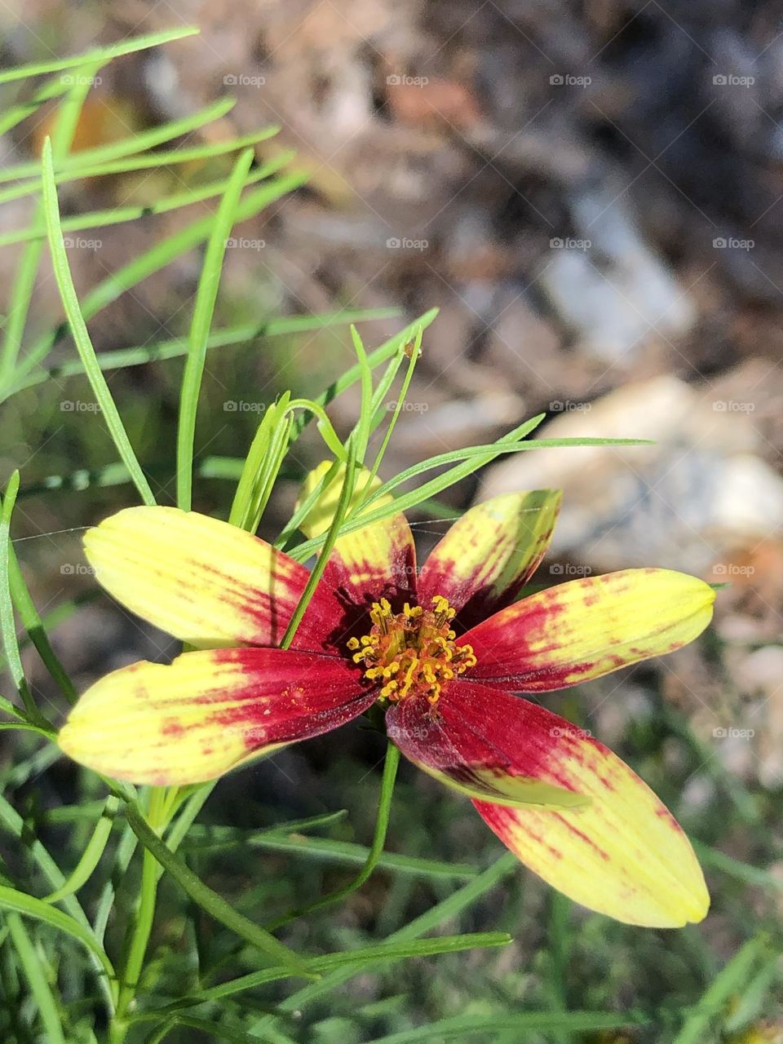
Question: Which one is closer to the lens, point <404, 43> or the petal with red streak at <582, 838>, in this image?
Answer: Closer: the petal with red streak at <582, 838>

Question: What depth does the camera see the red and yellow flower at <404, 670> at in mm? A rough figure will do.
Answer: It's 95mm away.

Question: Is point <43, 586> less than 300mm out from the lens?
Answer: Yes.

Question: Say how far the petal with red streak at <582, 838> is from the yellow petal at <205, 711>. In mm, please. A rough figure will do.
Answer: Estimated: 25mm.

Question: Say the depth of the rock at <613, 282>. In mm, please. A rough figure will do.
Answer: Roughly 256mm from the viewpoint.

